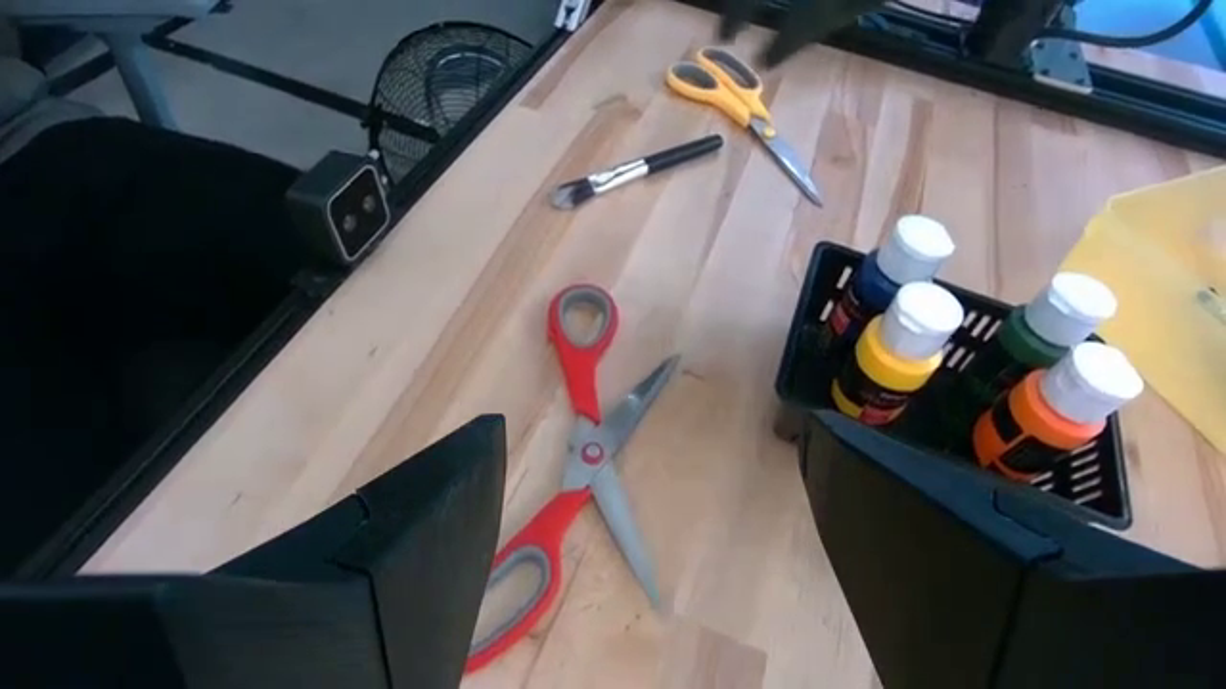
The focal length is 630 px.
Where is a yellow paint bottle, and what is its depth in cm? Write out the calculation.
Pixel: (891, 364)
Edge pixels: (865, 332), (931, 374)
Size in the image = √((931 - 865)² + (374 - 332)²) = 78 px
True size ≈ 3.1 cm
Distance = focal length × true size / size in the image = 630 × 3.1 / 78 = 25.0 cm
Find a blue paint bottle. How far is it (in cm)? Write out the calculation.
Pixel: (905, 261)
Edge pixels: (823, 351), (938, 222)
Size in the image = √((938 - 823)² + (351 - 222)²) = 173 px
True size ≈ 8.2 cm
Distance = focal length × true size / size in the image = 630 × 8.2 / 173 = 29.9 cm
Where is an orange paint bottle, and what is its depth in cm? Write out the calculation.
Pixel: (1044, 420)
Edge pixels: (980, 461), (1127, 361)
Size in the image = √((1127 - 980)² + (461 - 361)²) = 178 px
True size ≈ 7.2 cm
Distance = focal length × true size / size in the image = 630 × 7.2 / 178 = 25.5 cm
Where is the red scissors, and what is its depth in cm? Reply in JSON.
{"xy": [602, 433], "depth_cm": 31.0}
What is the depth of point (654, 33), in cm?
56.6
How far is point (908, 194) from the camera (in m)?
0.461
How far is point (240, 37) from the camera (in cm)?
199.7
